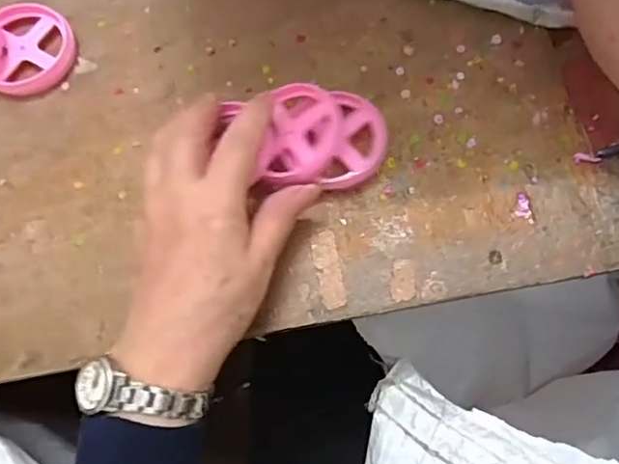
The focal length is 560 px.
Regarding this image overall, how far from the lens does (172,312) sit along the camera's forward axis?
11.13 inches

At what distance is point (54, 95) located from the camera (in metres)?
0.402

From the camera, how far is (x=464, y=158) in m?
0.346

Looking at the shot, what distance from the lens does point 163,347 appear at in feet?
0.910

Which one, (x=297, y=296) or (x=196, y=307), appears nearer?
(x=196, y=307)

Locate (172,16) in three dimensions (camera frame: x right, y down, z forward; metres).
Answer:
(-0.092, -0.148, 0.409)

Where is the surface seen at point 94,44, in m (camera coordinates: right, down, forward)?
(-0.143, -0.127, 0.411)

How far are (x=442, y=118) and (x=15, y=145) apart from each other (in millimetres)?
276

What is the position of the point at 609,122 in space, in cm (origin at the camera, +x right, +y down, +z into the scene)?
(19.6, -7.2, 34.2)

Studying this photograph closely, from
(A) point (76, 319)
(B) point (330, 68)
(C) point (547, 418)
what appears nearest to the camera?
(A) point (76, 319)

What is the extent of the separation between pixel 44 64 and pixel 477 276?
315 millimetres

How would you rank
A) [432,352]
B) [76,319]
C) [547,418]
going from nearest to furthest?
[76,319]
[547,418]
[432,352]

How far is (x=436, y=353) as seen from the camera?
0.609m

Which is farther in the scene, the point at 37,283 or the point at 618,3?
the point at 37,283

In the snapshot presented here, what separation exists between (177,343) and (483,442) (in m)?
0.202

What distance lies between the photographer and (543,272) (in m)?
0.317

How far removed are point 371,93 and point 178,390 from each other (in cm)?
21.8

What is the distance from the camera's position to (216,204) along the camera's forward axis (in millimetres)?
294

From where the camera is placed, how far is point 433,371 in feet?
2.016

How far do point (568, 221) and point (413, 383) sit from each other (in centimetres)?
15.0

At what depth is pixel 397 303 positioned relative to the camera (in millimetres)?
323

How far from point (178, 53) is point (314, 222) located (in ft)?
0.513

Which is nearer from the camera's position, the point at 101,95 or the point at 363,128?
the point at 363,128
